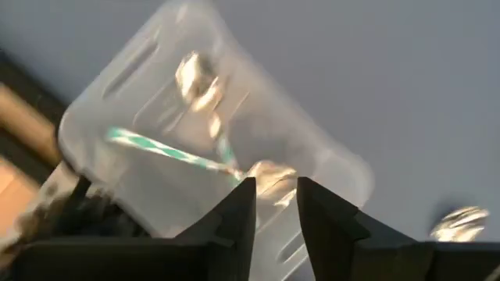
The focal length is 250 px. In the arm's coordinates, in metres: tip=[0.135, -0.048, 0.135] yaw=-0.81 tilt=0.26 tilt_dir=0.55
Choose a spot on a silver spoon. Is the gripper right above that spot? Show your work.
Silver spoon: pixel (187, 156)
Going straight down, the gripper lands at: (255, 147)
Error right in the picture ≈ -0.068 m
Error up in the picture ≈ -0.007 m
Picture right, in the arm's axes = (cos(yaw), sin(yaw)) = (cos(-0.81), sin(-0.81)) = (0.689, -0.724)
Picture up, in the arm's axes = (-sin(yaw), cos(yaw)) = (0.724, 0.689)
Move = error right × picture right + error up × picture up = -0.068 × (0.689, -0.724) + (-0.007) × (0.724, 0.689) = (-0.052, 0.044) m
Target = tip + move = (0.135, -0.048) + (-0.052, 0.044) = (0.083, -0.004) m
Distance to move = √((-0.052)² + 0.044²) = 0.068 m
Lined up (within 0.02 m)? 0.068 ≥ 0.02, so no
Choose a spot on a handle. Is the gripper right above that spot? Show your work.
Handle: pixel (156, 148)
Going straight down, the gripper lands at: (255, 147)
Error right in the picture ≈ -0.098 m
Error up in the picture ≈ 0.000 m
Picture right, in the arm's axes = (cos(yaw), sin(yaw)) = (cos(-0.81), sin(-0.81)) = (0.689, -0.724)
Picture up, in the arm's axes = (-sin(yaw), cos(yaw)) = (0.724, 0.689)
Move = error right × picture right + error up × picture up = -0.098 × (0.689, -0.724) + 0.000 × (0.724, 0.689) = (-0.068, 0.071) m
Target = tip + move = (0.135, -0.048) + (-0.068, 0.071) = (0.067, 0.023) m
Distance to move = √((-0.068)² + 0.071²) = 0.098 m
Lined up (within 0.02 m)? 0.098 ≥ 0.02, so no
